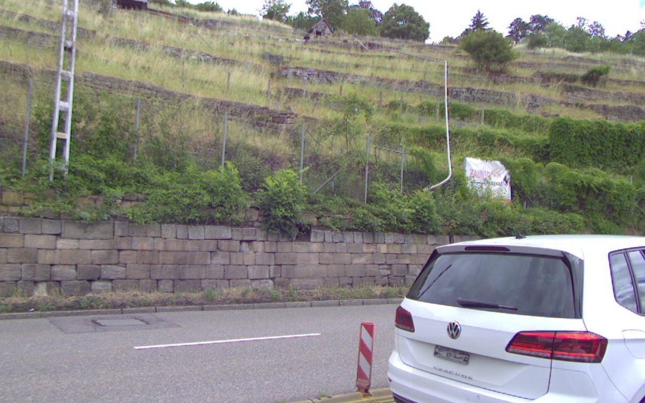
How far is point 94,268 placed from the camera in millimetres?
9957

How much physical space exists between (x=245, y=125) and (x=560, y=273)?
38.1 feet

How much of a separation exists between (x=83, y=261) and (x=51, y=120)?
9.63 ft

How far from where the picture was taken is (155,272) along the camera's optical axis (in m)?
10.7

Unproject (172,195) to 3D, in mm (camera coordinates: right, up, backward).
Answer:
(-3364, 128, -11300)

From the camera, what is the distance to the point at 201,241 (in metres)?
11.3

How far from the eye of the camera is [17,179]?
9.81 meters

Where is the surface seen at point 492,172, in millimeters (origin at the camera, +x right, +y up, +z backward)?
(5768, 921, -18729)

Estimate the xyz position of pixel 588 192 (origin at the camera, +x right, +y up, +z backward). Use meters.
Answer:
(9.58, 0.25, -20.24)

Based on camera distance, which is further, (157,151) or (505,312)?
(157,151)

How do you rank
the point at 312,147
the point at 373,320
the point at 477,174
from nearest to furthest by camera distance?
1. the point at 373,320
2. the point at 312,147
3. the point at 477,174

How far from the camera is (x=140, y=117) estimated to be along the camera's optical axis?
40.0 feet

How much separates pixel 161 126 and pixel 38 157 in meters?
3.03

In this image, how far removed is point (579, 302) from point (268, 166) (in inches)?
480

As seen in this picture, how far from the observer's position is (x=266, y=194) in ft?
41.9

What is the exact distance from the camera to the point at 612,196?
20.5m

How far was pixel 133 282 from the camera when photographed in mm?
10363

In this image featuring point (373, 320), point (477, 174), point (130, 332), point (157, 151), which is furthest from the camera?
point (477, 174)

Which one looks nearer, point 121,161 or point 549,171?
point 121,161

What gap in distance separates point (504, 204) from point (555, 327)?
585 inches

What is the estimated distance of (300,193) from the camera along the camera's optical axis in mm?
13073

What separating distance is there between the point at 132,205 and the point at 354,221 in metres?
5.95
